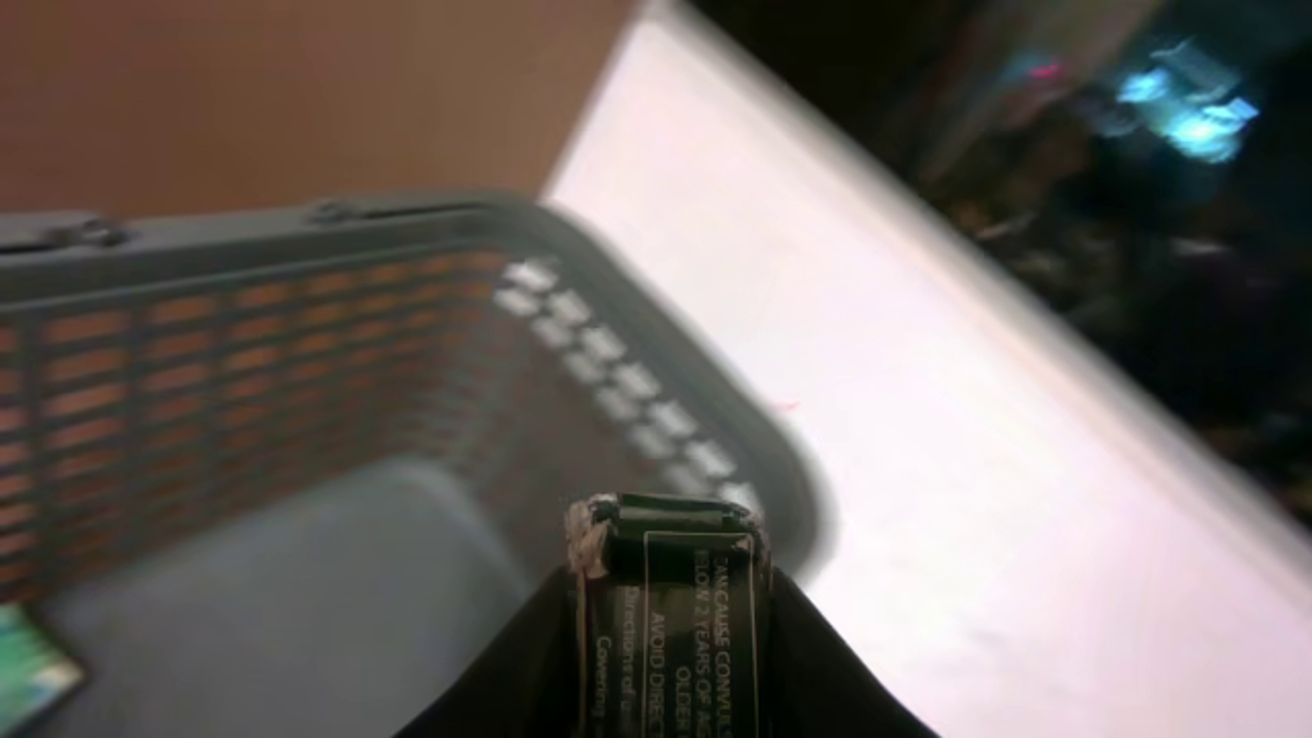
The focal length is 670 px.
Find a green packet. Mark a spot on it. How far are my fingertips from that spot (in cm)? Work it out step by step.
Where the fingertips would meet: pixel (654, 605), depth ≈ 9.5 cm
Green packet: pixel (667, 552), depth ≈ 7.9 cm
Ahead = object depth − fingertip depth = 7.9 − 9.5 = -1.6 cm
Right of the fingertips ≈ 0.2 cm
Down from the fingertips ≈ -1.2 cm
Distance = √(ahead² + right² + down²) = √((-1.6)² + 0.2² + (-1.2)²) = 2.0 cm
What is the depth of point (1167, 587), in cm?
50.8
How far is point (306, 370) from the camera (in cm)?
38.8
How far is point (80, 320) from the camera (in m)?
0.271
